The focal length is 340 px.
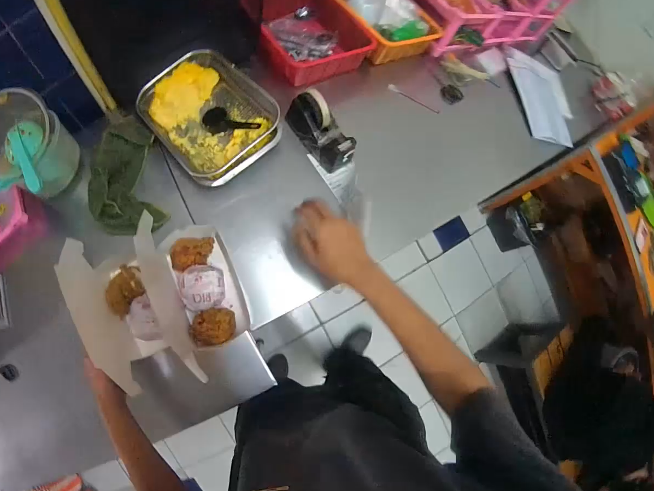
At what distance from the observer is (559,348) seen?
111.7 centimetres

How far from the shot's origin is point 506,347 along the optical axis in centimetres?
152.5

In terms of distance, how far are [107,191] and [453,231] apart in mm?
1507

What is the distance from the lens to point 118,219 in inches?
21.11

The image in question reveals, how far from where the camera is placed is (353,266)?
1.537 feet

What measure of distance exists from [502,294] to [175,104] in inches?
63.98

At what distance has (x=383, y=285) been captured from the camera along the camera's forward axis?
45.8cm

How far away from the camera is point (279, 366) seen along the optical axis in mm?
1331

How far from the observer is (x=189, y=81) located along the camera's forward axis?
61.7 centimetres

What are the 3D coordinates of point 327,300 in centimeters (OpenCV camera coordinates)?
(0.2, 24.2, 147.8)

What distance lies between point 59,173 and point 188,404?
1.840 feet

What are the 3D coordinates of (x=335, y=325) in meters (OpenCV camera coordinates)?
(0.039, 0.339, 1.400)

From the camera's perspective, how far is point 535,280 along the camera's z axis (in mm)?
1631

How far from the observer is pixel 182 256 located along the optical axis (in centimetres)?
53.3

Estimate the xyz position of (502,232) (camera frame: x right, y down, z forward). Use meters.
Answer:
(0.907, -0.077, 1.573)
